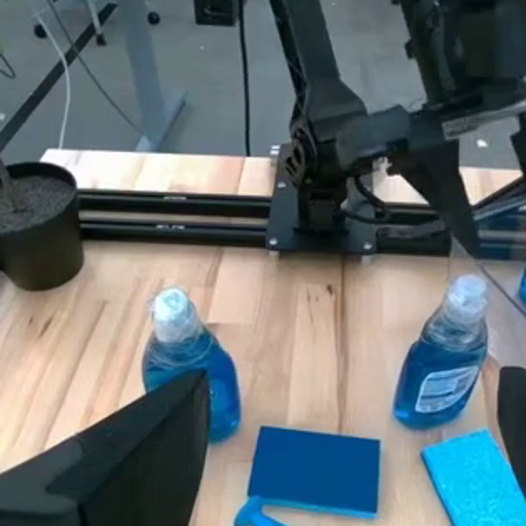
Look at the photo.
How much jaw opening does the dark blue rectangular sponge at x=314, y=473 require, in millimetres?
62 mm.

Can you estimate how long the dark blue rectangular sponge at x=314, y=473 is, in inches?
4.0 in.

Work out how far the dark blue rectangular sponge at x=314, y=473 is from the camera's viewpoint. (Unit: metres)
0.442 m.

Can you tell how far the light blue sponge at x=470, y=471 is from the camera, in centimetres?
44.3 cm.

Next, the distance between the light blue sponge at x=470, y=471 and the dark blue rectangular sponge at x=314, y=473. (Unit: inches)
5.0 in.

